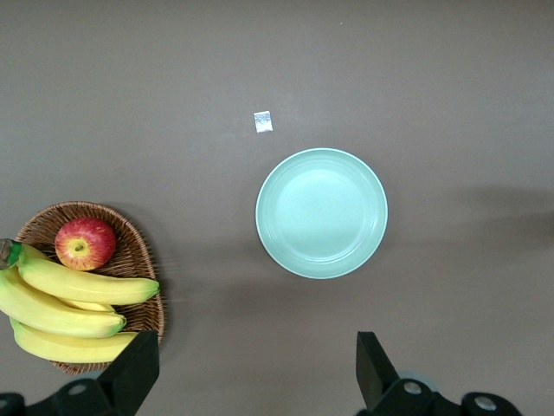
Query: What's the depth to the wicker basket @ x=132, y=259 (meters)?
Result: 0.510 meters
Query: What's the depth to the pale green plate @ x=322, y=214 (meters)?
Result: 0.519 meters
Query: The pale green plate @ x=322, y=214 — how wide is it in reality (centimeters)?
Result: 19.6 centimeters
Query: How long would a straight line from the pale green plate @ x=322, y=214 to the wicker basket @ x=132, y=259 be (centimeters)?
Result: 29.9 centimeters
